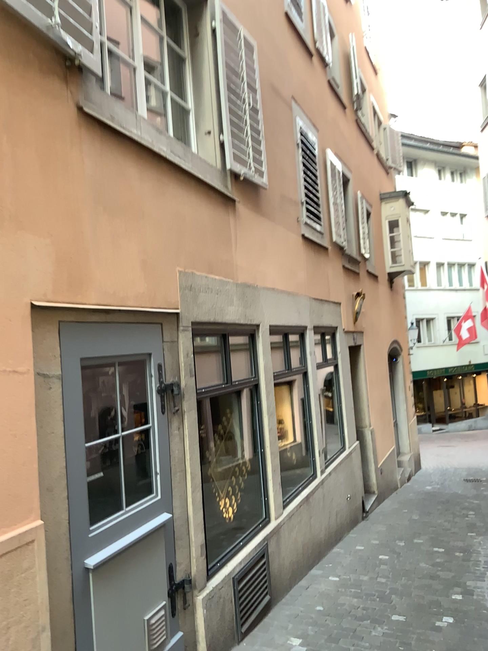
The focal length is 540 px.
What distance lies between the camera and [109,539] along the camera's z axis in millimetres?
2621

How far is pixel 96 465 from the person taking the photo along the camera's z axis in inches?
106

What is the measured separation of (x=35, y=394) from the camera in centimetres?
225

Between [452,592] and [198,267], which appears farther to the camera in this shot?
[452,592]

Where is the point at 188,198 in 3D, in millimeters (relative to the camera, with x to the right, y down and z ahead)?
(-383, -843, 3658)

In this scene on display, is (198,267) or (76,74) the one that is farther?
(198,267)

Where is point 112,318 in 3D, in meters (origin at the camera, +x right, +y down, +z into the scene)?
(-0.68, -0.03, 2.76)

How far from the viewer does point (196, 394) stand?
3758mm

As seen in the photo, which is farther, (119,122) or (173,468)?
(173,468)

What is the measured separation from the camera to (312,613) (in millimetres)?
4098

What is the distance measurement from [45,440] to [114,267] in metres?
0.95

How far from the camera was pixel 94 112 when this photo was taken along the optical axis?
2.74m

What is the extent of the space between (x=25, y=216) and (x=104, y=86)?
38.3 inches

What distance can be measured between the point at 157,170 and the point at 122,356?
1.20 meters

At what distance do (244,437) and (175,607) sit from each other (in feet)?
4.96

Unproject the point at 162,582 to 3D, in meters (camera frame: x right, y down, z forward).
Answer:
(-0.46, 1.44, 3.02)

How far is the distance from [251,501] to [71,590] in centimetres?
226

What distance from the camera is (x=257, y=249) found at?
472cm

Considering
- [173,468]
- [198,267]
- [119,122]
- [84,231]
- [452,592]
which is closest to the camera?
[84,231]

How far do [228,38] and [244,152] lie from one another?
0.92m

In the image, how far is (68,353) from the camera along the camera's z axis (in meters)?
2.44

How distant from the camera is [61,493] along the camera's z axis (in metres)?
2.34

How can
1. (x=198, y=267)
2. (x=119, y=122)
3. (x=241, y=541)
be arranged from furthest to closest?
(x=241, y=541) > (x=198, y=267) > (x=119, y=122)
